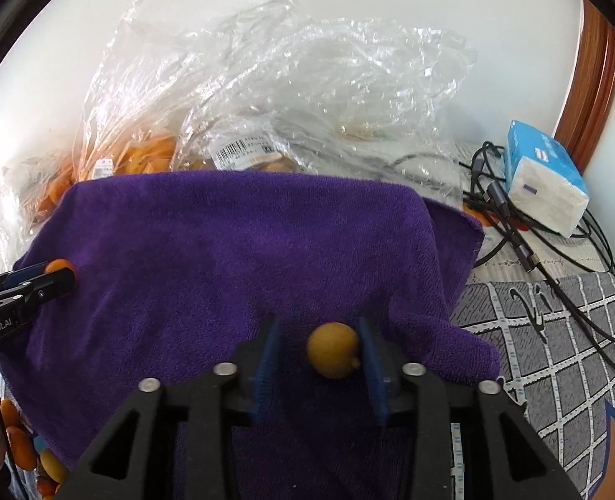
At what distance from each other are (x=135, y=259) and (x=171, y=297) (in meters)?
0.053

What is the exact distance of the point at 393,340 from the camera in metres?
0.109

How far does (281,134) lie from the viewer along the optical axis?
18.3 centimetres

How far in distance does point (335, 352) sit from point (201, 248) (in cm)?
11.4

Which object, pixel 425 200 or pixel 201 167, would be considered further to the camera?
pixel 201 167

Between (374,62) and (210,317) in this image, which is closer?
(210,317)

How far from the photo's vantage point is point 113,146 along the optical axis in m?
0.216

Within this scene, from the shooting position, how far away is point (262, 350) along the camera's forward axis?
8.7 centimetres

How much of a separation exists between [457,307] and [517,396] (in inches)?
2.68

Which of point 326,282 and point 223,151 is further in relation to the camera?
point 223,151

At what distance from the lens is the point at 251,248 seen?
6.32 inches

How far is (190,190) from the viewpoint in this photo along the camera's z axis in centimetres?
16.9

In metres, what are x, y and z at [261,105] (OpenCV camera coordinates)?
(-0.041, -0.127, 0.198)

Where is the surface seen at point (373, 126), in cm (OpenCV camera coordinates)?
(6.0, -11.4, 21.3)

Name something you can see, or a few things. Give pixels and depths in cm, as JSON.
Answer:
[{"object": "yellow-brown fruit", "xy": [334, 350], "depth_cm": 9.8}]

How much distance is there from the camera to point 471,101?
9.33 inches

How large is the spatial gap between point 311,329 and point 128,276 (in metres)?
0.135

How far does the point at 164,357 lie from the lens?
0.119 metres
